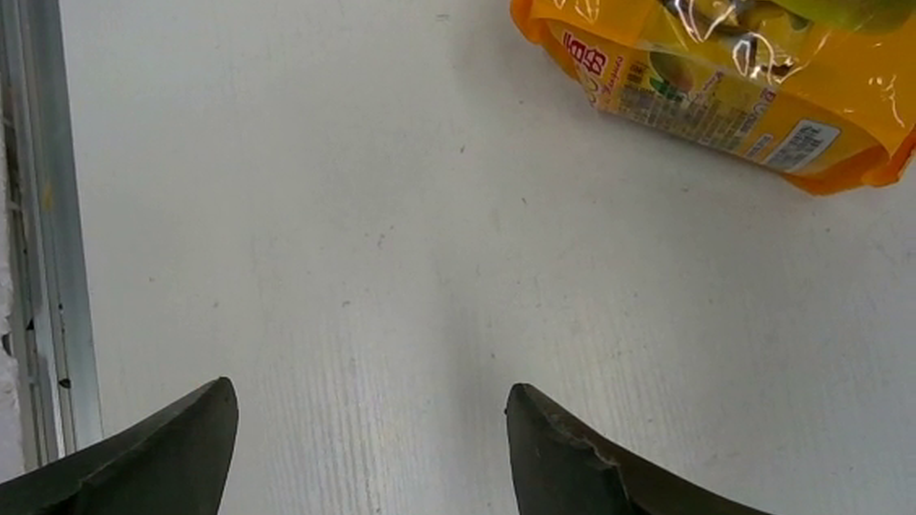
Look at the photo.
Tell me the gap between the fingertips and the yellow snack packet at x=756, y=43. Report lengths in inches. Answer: Around 7.0 inches
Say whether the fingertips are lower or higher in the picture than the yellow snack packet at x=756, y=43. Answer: Lower
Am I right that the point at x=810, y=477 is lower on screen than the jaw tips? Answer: Yes
